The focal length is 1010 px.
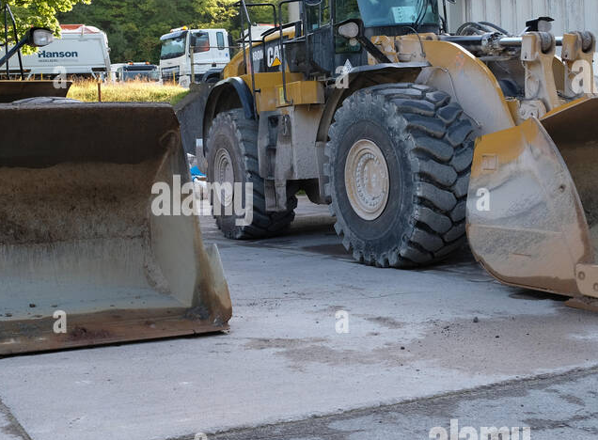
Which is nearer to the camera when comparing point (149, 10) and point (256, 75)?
point (256, 75)

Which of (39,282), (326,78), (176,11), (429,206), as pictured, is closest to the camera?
(39,282)

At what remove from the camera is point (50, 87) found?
810cm

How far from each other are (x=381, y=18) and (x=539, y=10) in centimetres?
830

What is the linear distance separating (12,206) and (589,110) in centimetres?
346

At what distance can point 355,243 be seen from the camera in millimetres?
8361

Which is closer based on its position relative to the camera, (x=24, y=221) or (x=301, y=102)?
(x=24, y=221)

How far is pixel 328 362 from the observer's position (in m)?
4.98

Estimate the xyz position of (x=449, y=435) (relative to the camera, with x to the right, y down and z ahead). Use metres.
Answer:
(0.55, 0.79, 3.74)

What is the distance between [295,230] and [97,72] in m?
23.1

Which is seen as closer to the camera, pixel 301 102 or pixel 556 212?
pixel 556 212

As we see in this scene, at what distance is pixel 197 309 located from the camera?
564cm

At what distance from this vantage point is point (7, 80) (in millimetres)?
8129

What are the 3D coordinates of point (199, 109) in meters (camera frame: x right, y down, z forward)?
(-1.24, -1.38, 12.60)

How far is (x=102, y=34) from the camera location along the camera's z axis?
35.1m

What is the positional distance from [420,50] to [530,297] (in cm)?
246

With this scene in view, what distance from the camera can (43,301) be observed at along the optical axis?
5544 mm

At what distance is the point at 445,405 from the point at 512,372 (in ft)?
2.11

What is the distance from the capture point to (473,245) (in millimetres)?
6535

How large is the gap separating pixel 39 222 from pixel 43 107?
2.28 ft

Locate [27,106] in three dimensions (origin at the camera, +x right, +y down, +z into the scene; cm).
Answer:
(-150, -63, 552)

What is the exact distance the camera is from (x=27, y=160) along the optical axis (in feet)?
18.7

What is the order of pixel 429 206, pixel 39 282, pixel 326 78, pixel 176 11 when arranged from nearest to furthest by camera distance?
pixel 39 282 → pixel 429 206 → pixel 326 78 → pixel 176 11
